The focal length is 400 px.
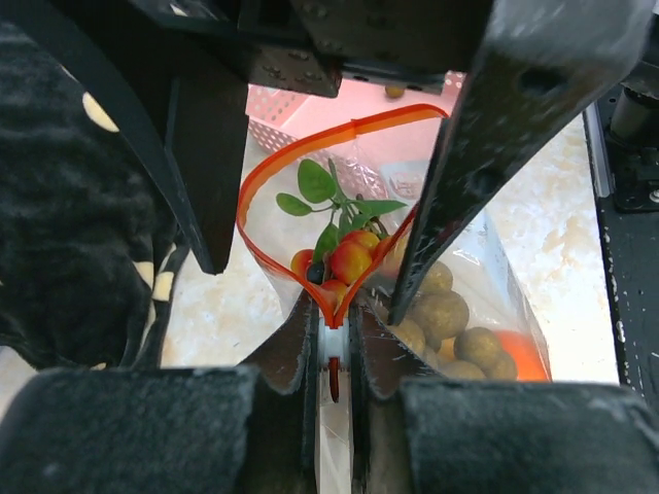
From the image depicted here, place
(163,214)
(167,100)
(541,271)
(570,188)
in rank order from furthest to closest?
(163,214)
(570,188)
(541,271)
(167,100)

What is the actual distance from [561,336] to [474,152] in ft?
1.10

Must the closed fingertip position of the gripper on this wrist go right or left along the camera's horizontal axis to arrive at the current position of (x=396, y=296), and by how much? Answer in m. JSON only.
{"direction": "right", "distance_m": 0.021}

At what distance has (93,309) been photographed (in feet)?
1.36

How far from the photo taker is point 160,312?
1.547ft

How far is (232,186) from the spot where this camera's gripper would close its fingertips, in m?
0.06

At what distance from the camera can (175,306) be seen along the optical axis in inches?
19.11

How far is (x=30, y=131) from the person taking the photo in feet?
1.27

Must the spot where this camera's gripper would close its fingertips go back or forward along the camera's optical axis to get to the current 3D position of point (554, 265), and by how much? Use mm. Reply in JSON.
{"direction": "forward", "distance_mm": 241}

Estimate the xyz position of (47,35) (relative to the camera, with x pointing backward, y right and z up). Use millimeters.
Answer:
(-88, -63, 47)

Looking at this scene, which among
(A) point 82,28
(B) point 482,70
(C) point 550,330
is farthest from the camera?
(C) point 550,330

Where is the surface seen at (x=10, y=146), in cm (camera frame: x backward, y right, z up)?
(-37.6, -30.6, 9.5)

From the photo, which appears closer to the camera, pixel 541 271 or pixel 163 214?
pixel 541 271

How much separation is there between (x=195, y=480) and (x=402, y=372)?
0.06 m

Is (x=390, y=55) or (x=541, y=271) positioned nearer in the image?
(x=390, y=55)

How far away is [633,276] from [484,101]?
0.39 m

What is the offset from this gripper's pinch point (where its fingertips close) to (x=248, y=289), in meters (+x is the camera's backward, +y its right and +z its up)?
(-0.321, -0.102, -0.030)

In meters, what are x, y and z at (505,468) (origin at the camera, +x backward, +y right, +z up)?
(-0.029, 0.013, -0.016)

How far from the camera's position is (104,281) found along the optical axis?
42.0 cm

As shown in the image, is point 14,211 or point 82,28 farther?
point 14,211

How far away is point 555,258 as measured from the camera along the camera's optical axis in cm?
39.3

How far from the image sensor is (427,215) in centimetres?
10.9

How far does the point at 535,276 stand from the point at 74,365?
19.53 inches

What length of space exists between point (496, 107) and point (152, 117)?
88 millimetres

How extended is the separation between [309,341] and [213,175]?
8.0 cm

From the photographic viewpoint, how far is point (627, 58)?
5.6 cm

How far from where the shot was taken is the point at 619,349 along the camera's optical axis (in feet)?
1.11
